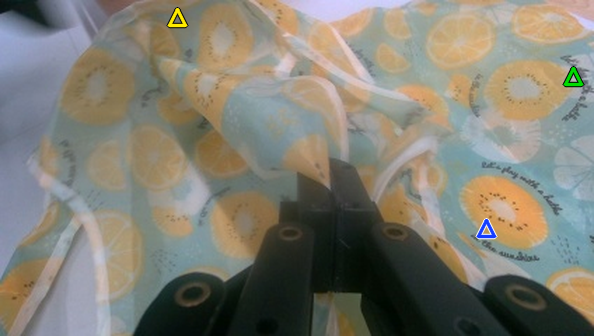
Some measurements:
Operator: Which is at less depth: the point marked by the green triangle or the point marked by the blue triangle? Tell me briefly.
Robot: The nearer one is the point marked by the blue triangle.
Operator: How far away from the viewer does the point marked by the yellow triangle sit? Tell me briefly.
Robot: About 20.2cm from the camera.
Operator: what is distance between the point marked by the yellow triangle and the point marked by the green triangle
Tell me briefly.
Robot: It's about 26.4cm.
